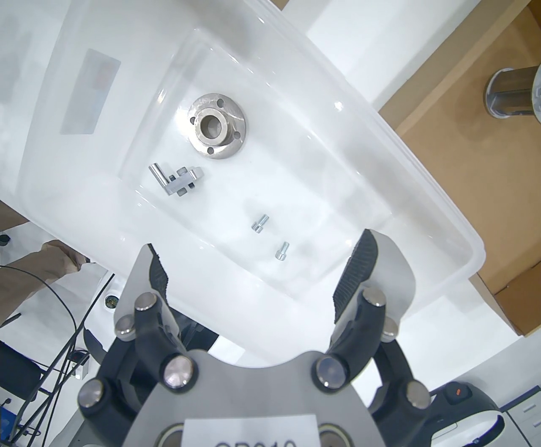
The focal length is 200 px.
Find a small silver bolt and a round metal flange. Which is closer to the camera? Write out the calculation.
Small silver bolt: at (280, 255), depth ~ 25.9 cm
Round metal flange: at (217, 135), depth ~ 19.3 cm
Depths: 19.3 < 25.9
Closer to the camera: round metal flange
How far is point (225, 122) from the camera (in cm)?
18.3
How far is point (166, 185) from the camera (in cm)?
20.3
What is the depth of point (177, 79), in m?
0.183
